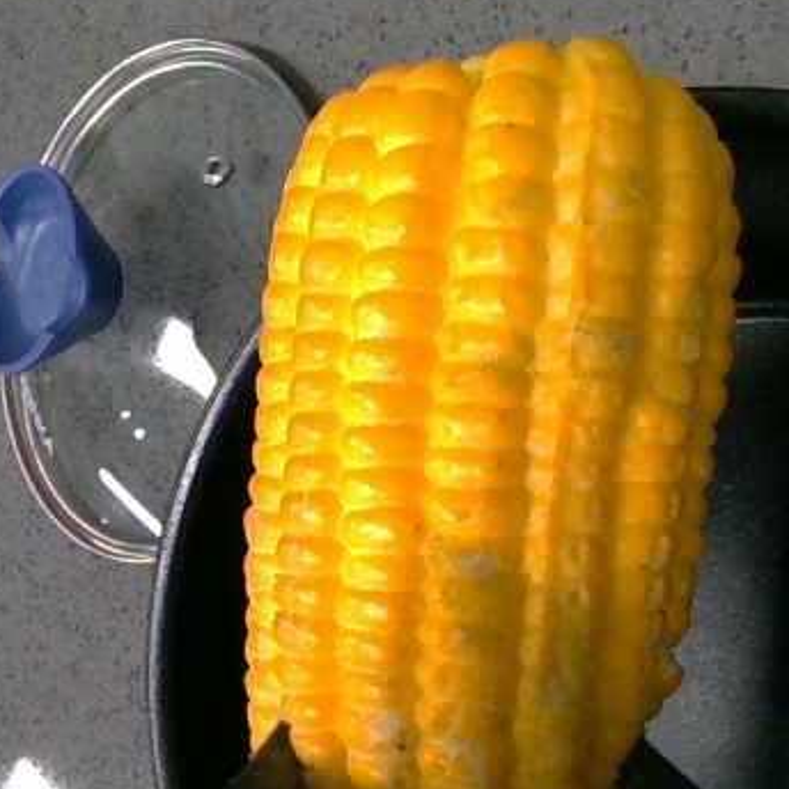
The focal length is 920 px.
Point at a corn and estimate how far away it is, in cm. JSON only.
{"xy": [496, 352], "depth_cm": 8.3}
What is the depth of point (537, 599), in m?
0.083
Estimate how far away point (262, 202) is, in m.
0.275
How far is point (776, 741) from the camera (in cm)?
18.4
